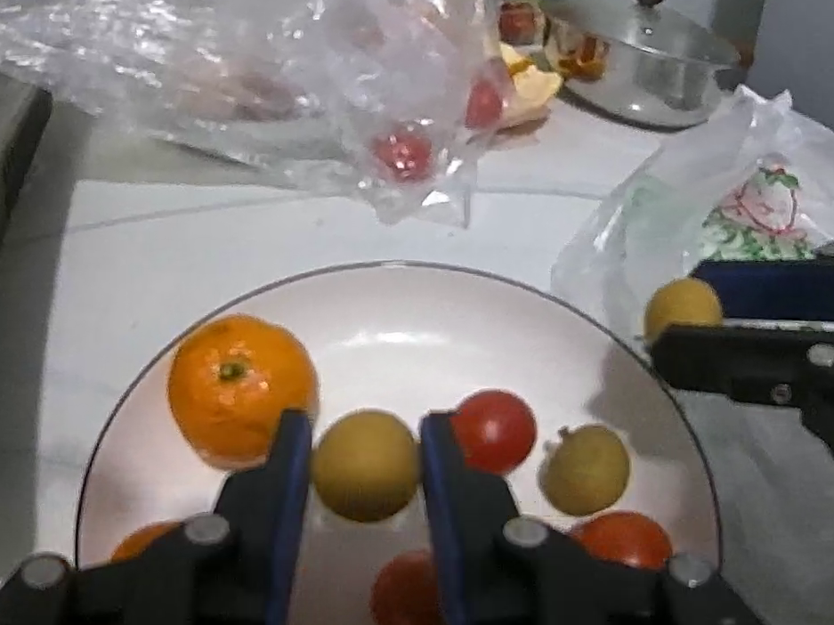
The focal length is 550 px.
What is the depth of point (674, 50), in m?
0.325
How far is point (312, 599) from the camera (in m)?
0.133
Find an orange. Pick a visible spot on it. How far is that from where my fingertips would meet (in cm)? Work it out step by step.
Where the fingertips would meet: pixel (361, 434), depth ≈ 13.1 cm
Orange: pixel (238, 370), depth ≈ 14.3 cm
Forward = object depth - fingertip depth = 14.3 - 13.1 = 1.2 cm
Right of the fingertips ≈ -3.3 cm
Down from the fingertips ≈ -1.4 cm
Distance = √(forward² + right² + down²) = √(1.2² + (-3.3)² + (-1.4)²) = 3.8 cm
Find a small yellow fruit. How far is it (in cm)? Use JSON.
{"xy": [684, 302], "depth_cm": 13.2}
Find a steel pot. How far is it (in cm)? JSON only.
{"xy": [629, 57], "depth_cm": 32.1}
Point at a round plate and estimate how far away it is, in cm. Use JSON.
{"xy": [401, 338], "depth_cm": 19.2}
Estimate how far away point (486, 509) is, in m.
0.087
